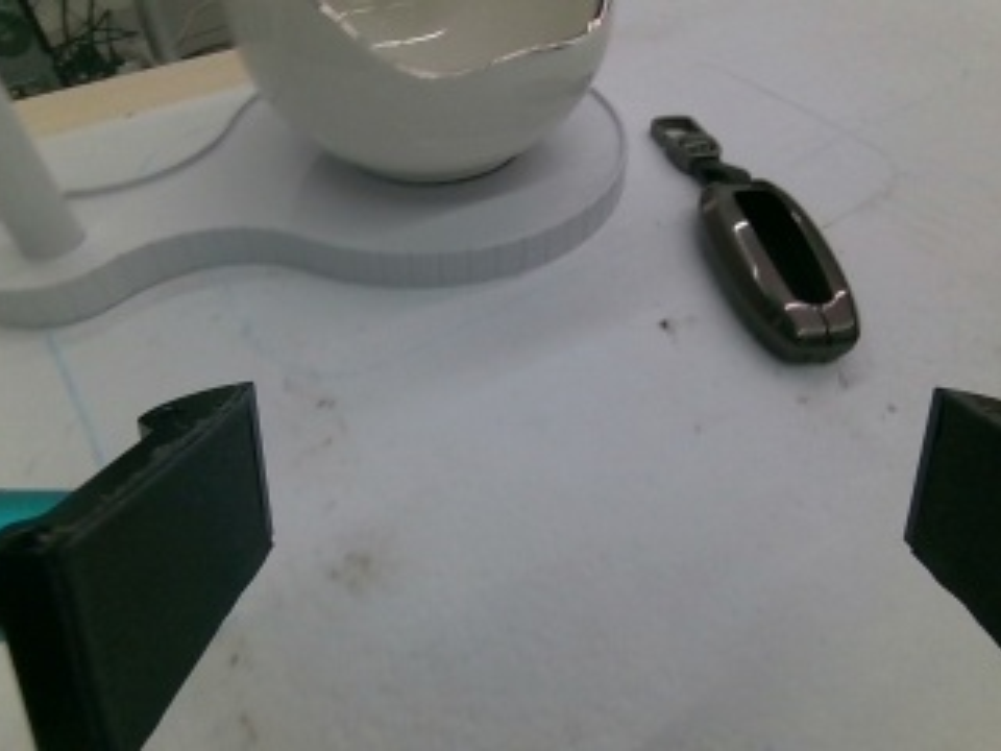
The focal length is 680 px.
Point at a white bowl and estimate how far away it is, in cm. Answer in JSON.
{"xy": [423, 86], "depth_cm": 20.2}
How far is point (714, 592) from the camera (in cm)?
16.9
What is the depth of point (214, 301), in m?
0.23
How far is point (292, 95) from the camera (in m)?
0.22
